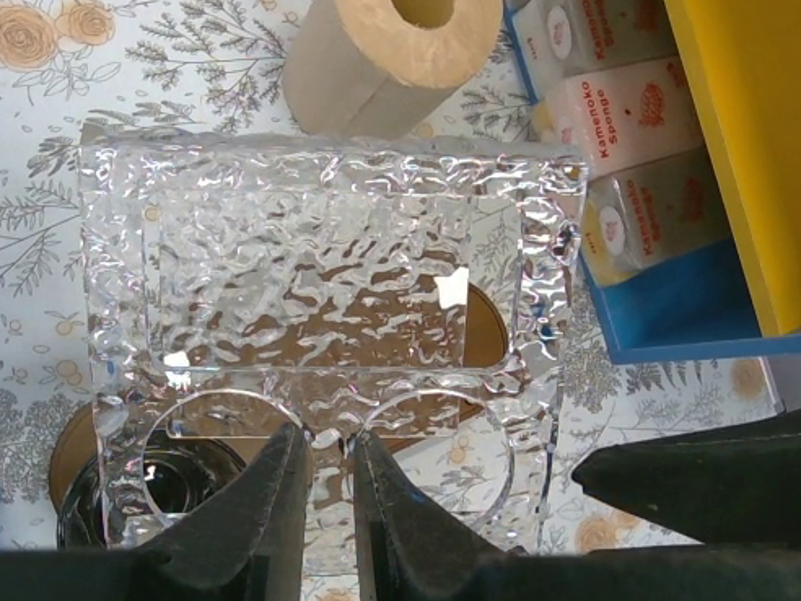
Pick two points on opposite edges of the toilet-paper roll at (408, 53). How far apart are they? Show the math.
True span ≈ 12.2 cm
Edges: (290, 53), (489, 53)
Span in pixels = 489 − 290 = 199 px
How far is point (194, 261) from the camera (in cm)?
12.8
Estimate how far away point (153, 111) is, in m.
0.402
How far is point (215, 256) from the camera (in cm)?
12.9
